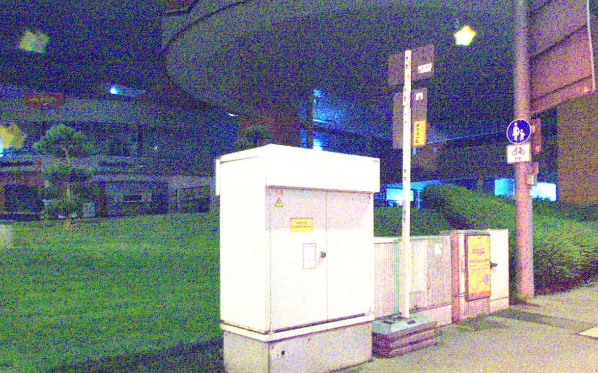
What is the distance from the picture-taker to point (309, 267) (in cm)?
414

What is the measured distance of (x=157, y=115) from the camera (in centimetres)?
5124

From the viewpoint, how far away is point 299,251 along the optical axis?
4078 millimetres

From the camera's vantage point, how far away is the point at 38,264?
6.37 m

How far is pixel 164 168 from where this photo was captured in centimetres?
5109

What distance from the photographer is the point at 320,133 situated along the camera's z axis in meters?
65.3

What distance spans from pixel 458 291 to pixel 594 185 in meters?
22.1

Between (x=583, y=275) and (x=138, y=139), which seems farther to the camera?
(x=138, y=139)

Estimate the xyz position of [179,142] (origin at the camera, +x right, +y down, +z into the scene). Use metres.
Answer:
(-15.24, -5.43, 63.80)

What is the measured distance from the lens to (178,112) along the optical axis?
5227 centimetres

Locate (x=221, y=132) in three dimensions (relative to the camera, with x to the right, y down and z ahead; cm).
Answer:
(-857, -573, 5537)

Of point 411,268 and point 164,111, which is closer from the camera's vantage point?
point 411,268

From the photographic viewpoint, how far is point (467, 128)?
176 feet

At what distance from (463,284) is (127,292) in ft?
14.2

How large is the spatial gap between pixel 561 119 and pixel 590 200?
4494 mm

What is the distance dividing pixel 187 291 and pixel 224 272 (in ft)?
7.40

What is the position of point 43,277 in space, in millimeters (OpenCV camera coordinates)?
(-3063, 1061, 5975)

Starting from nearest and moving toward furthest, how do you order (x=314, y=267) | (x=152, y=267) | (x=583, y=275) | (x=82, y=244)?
1. (x=314, y=267)
2. (x=152, y=267)
3. (x=82, y=244)
4. (x=583, y=275)

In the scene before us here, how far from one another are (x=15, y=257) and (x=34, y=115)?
4870cm

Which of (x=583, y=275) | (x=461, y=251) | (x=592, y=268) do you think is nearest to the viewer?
(x=461, y=251)

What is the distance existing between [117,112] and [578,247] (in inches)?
1871

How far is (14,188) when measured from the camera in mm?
58945

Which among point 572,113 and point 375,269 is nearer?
point 375,269
